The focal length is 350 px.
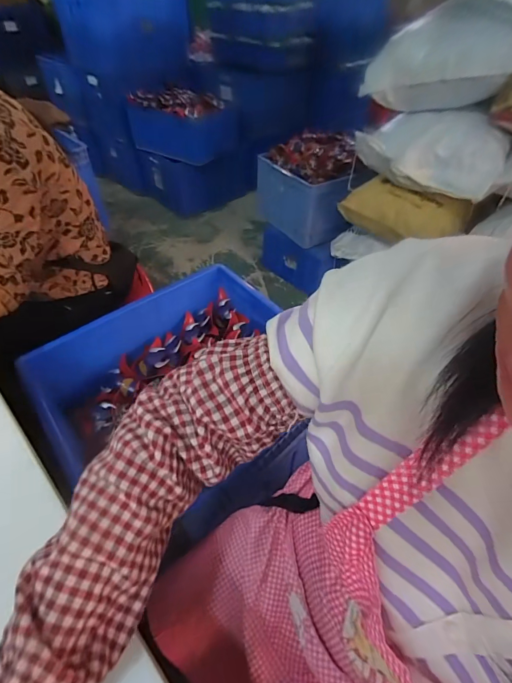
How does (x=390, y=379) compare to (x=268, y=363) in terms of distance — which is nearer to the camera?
(x=390, y=379)

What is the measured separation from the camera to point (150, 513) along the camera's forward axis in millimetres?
286

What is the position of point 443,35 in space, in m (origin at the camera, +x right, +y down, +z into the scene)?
(0.517, -0.845, 0.970)

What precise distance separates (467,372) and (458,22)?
124.2 centimetres

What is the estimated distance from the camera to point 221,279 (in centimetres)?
93.4

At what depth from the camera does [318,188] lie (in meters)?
1.445

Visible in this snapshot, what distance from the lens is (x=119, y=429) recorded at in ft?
1.021

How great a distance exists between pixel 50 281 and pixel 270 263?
1.239 m

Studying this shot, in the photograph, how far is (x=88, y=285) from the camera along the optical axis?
0.816m

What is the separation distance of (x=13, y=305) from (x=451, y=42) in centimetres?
125.9

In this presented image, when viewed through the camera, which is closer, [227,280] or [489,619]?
[489,619]

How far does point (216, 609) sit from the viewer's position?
1.571 feet

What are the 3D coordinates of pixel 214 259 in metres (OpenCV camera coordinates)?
(-0.225, -0.449, 1.922)

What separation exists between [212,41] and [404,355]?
2713mm

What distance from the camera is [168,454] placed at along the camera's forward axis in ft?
0.969

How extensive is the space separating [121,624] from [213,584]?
0.251 metres

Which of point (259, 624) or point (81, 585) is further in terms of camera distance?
point (259, 624)

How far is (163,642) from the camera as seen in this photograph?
1.588ft

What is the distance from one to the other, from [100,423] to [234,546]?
44.8 cm

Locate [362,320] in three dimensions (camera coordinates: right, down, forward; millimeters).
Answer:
(69, -14, 228)

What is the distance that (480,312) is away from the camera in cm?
19.9

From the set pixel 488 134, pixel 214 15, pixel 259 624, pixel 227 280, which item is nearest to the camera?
pixel 259 624

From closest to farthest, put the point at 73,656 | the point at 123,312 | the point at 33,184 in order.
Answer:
the point at 73,656 → the point at 33,184 → the point at 123,312
